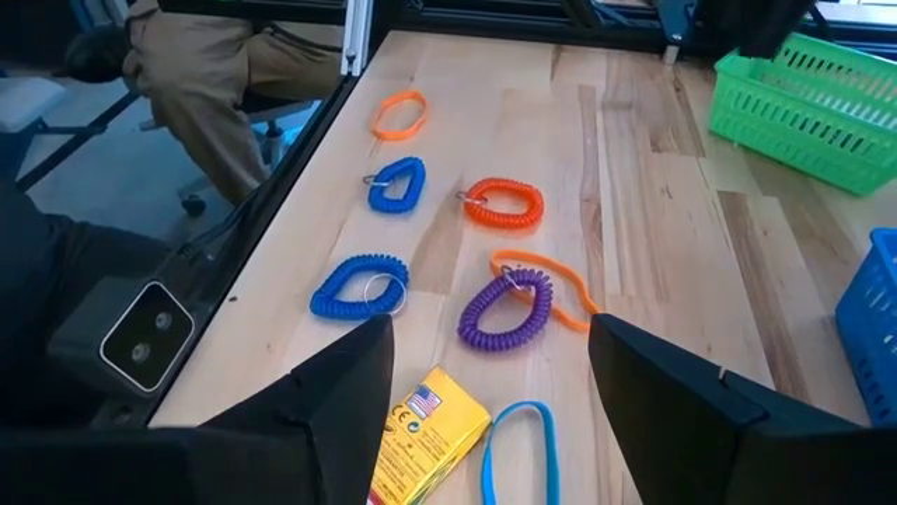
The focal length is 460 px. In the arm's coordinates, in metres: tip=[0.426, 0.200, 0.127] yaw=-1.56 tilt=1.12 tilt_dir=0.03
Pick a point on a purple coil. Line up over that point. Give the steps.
Purple coil: at (505, 309)
Where the gripper would land: (493, 491)
Offset right in the image ≈ 0.012 m
Offset up in the image ≈ 0.099 m
Image right, in the arm's axes = (cos(yaw), sin(yaw)) = (cos(-1.56), sin(-1.56)) = (0.011, -1.000)
Image up, in the arm's axes = (-sin(yaw), cos(yaw)) = (1.000, 0.011)
Move = offset right × image right + offset up × image up = 0.012 × (0.011, -1.000) + 0.099 × (1.000, 0.011) = (0.099, -0.011) m
Goal = tip + move = (0.426, 0.200) + (0.099, -0.011) = (0.525, 0.189) m
Distance to move = √(0.099² + (-0.011)²) = 0.100 m
Lined up already (within 0.02 m)? 0.100 ≥ 0.02, so no
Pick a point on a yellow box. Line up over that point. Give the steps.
Yellow box: at (428, 427)
Where the gripper would land: (493, 491)
Offset right in the image ≈ -0.029 m
Offset up in the image ≈ 0.024 m
Image right, in the arm's axes = (cos(yaw), sin(yaw)) = (cos(-1.56), sin(-1.56)) = (0.011, -1.000)
Image up, in the arm's axes = (-sin(yaw), cos(yaw)) = (1.000, 0.011)
Move = offset right × image right + offset up × image up = -0.029 × (0.011, -1.000) + 0.024 × (1.000, 0.011) = (0.024, 0.029) m
Goal = tip + move = (0.426, 0.200) + (0.024, 0.029) = (0.450, 0.229) m
Distance to move = √(0.024² + 0.029²) = 0.038 m
Lined up already (within 0.02 m)? 0.038 ≥ 0.02, so no
